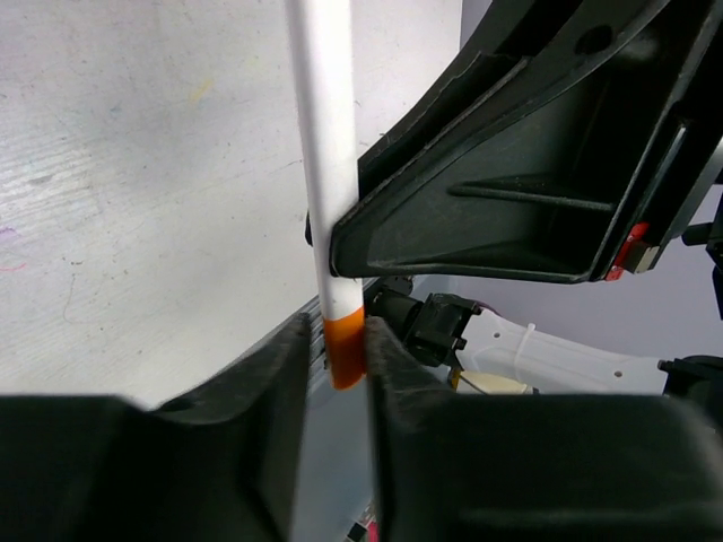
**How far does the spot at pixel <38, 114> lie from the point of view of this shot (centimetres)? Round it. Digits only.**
23

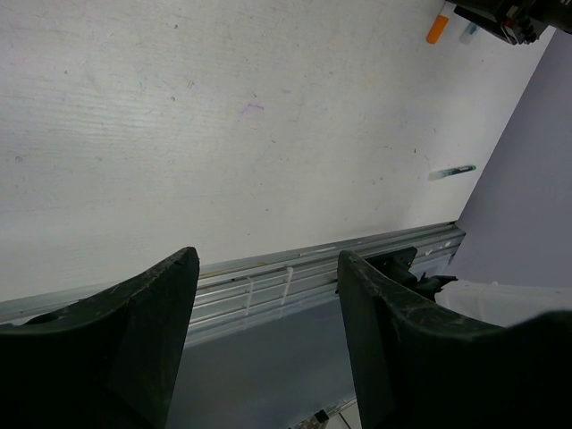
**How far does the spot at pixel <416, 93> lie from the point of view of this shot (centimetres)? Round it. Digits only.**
48

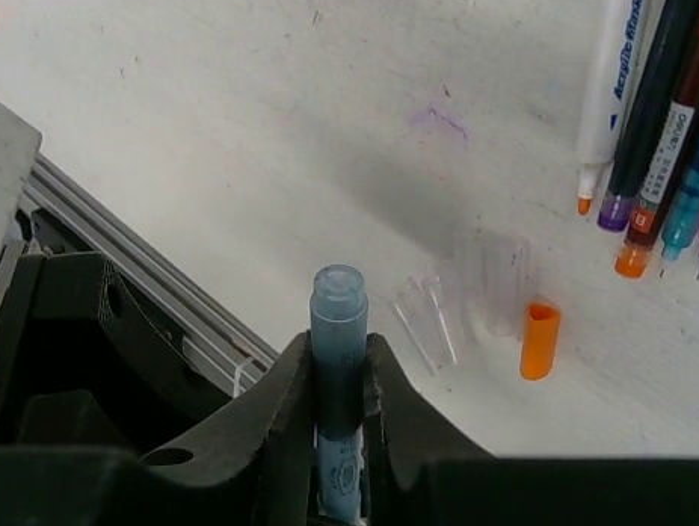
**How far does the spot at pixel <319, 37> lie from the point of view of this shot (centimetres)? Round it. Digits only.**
25

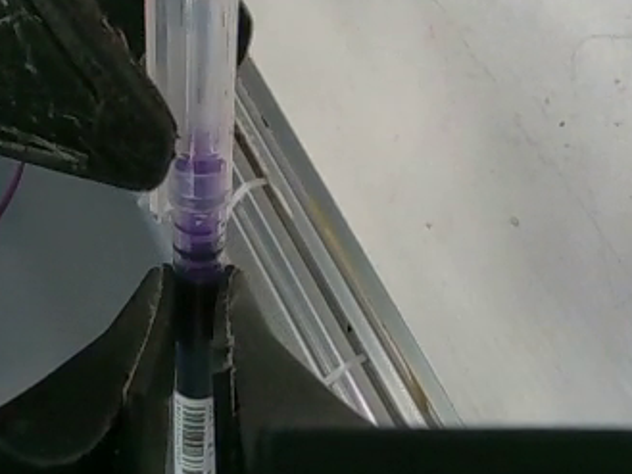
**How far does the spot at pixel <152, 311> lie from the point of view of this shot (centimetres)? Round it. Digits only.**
12

